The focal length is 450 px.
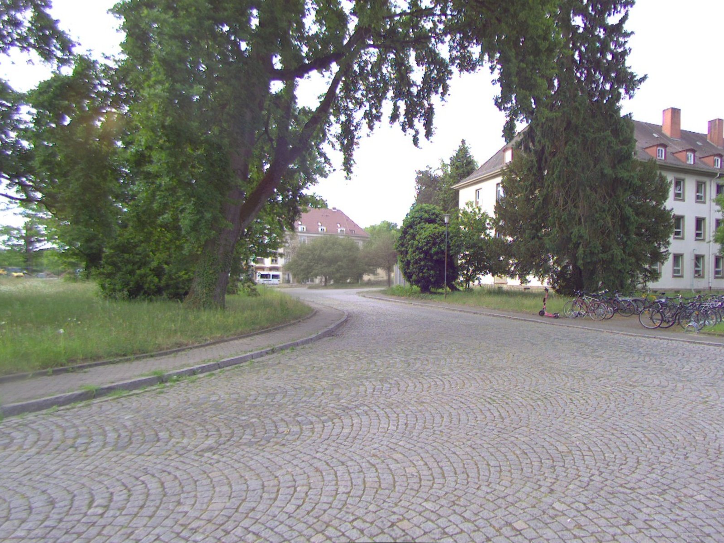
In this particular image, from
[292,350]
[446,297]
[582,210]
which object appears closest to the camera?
[292,350]

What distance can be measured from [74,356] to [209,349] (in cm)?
223

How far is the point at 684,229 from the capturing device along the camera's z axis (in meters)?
41.1

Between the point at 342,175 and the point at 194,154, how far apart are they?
15320 millimetres

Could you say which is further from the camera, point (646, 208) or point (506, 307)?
point (646, 208)

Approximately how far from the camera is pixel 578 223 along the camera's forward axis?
886 inches

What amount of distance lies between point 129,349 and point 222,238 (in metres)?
7.69

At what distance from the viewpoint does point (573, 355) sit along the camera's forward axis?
329 inches

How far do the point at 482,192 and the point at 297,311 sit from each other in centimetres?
3570

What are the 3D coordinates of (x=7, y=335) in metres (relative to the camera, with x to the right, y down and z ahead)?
(-6.61, 1.14, 8.79)

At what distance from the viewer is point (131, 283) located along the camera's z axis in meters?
21.0

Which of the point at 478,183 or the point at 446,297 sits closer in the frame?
the point at 446,297

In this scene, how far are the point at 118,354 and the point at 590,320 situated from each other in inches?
583

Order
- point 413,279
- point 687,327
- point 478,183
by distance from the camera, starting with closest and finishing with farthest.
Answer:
point 687,327
point 413,279
point 478,183

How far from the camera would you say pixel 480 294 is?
26771mm

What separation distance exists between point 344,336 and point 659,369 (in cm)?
714

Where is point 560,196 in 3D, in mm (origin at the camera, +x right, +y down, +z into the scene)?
(10955, -3967, 23952)

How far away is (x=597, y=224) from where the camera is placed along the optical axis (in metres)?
26.8

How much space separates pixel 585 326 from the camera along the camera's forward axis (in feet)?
46.0

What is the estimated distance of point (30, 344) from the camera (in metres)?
7.49

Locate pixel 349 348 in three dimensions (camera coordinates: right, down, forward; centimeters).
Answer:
(-26, 157, 950)

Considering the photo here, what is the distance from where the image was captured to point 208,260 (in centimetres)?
1557
